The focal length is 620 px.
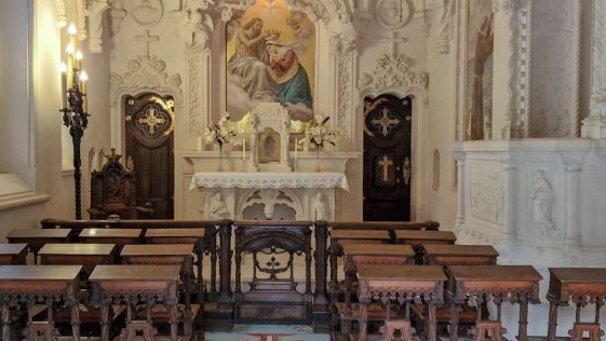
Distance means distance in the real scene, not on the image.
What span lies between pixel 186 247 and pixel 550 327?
2.78 m

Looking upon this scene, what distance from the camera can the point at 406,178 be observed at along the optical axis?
1311 centimetres

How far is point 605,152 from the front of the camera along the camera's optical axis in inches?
205

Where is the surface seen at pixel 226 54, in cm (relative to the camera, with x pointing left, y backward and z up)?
(161, -1286, 243)

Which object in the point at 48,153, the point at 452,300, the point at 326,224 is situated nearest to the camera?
the point at 452,300

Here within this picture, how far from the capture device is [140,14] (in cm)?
1252

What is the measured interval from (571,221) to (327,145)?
7.10 metres

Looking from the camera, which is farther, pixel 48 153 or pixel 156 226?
pixel 48 153

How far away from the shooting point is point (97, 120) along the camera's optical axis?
1187 cm

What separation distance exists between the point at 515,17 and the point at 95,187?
656 centimetres

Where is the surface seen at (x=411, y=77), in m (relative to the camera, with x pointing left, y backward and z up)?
(-2.19, -12.63, 1.90)

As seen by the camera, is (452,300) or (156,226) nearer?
(452,300)

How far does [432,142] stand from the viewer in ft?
40.2

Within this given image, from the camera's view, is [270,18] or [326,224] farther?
[270,18]

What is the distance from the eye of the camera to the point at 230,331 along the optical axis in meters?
6.45

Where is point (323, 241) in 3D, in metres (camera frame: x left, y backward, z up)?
(-0.22, -6.82, -0.78)

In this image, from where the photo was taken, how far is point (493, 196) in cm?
603

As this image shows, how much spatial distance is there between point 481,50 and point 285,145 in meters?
4.12

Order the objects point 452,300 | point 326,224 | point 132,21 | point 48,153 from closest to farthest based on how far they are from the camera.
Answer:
point 452,300, point 326,224, point 48,153, point 132,21

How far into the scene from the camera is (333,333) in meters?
5.57

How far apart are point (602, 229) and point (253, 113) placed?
7.40 metres

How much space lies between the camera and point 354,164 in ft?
41.2

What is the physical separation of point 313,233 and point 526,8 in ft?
11.8
